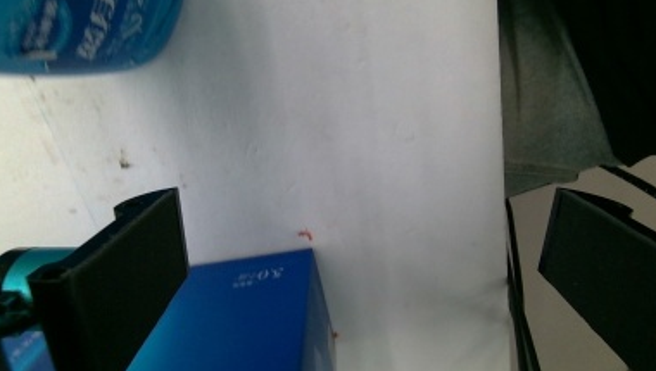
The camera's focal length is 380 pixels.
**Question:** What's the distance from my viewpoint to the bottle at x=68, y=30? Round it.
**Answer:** 15 centimetres from the camera.

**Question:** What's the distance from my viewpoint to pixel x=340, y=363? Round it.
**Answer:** 32 centimetres from the camera.

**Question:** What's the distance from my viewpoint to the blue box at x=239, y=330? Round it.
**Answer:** 21 centimetres from the camera.

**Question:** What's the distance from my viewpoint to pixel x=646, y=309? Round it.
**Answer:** 7 centimetres from the camera.

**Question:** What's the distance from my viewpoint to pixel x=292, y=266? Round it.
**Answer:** 26 centimetres from the camera.

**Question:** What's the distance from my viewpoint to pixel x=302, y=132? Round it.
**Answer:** 25 centimetres from the camera.

